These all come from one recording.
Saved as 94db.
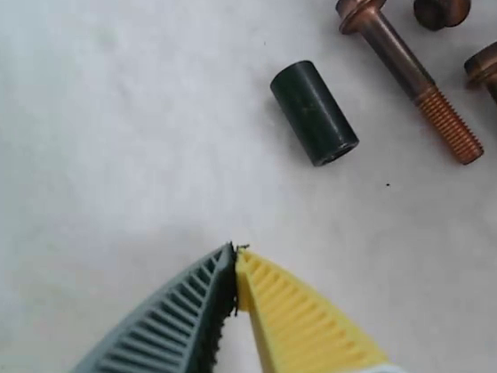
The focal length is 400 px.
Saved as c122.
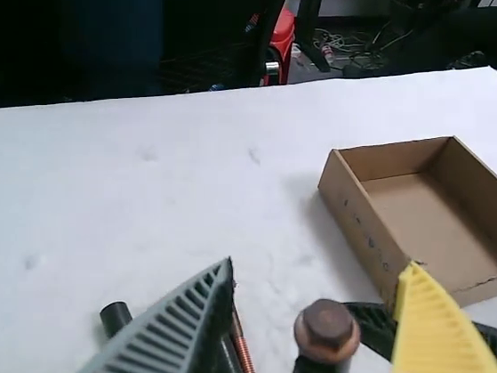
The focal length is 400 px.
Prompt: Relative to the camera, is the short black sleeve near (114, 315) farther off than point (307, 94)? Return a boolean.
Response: false

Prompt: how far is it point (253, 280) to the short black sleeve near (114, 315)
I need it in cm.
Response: 12.2cm

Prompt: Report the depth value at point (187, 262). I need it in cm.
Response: 36.7cm

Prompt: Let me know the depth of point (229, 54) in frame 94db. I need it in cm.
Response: 16.7cm

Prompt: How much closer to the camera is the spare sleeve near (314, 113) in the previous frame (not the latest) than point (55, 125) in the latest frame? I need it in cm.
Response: 34.8cm

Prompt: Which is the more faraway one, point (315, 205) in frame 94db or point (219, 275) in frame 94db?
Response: point (315, 205) in frame 94db

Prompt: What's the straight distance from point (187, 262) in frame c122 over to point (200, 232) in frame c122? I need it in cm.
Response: 3.8cm

